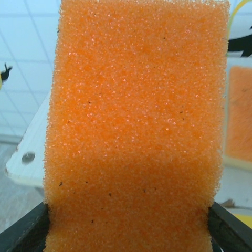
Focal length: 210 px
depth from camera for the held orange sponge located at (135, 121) 3.1 in
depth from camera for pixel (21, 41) 15.6 in
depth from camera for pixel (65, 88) 3.2 in
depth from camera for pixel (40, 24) 14.3 in
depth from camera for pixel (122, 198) 3.0 in
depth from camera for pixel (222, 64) 3.1 in
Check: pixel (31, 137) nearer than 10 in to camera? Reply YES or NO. YES
